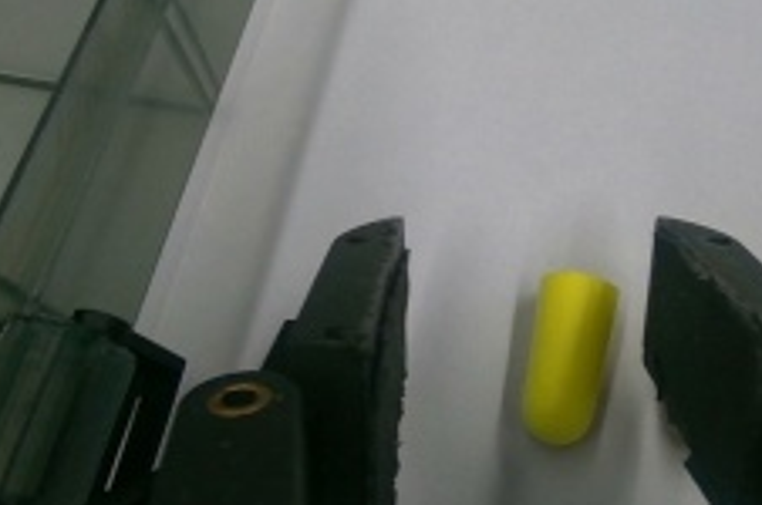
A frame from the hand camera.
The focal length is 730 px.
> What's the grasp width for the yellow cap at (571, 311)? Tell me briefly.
Maybe 11 mm.
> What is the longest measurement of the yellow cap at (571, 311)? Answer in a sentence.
I make the yellow cap at (571, 311) about 26 mm.
